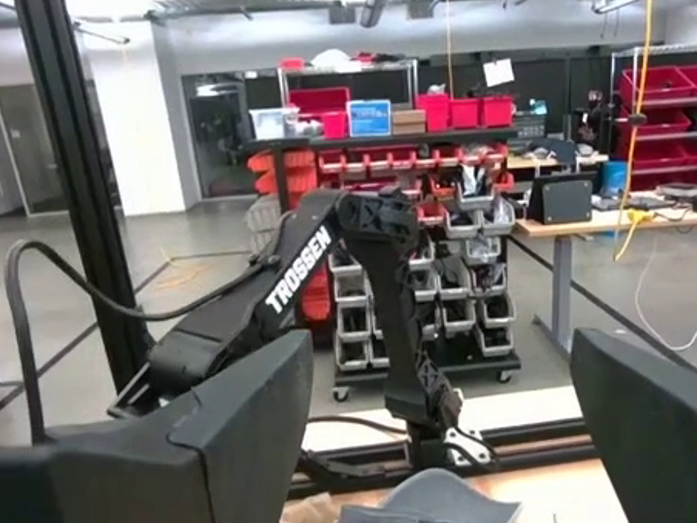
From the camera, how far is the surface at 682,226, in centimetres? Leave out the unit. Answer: 208.6
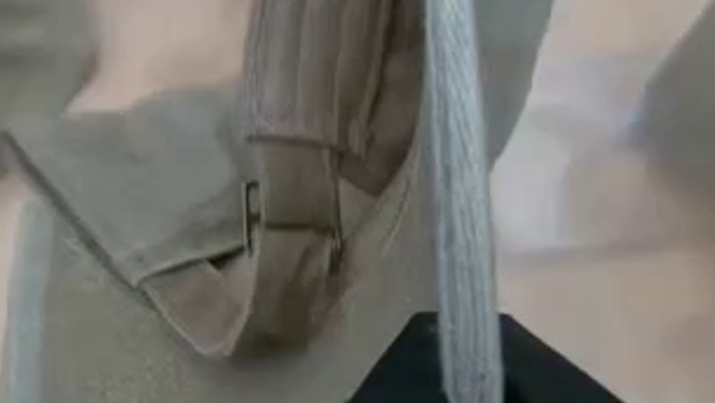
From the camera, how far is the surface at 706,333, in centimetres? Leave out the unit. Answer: 34.1
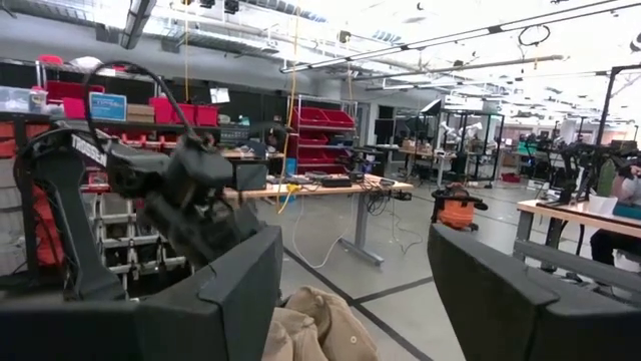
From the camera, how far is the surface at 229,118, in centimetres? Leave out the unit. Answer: 485.4
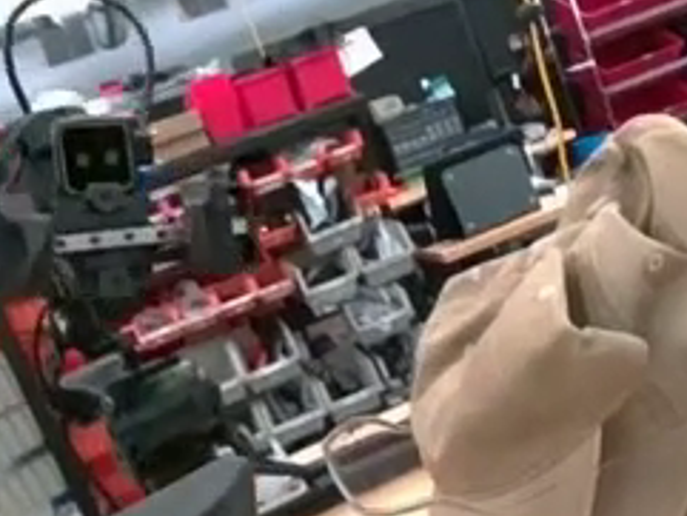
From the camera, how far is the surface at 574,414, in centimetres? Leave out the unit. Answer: 40.3
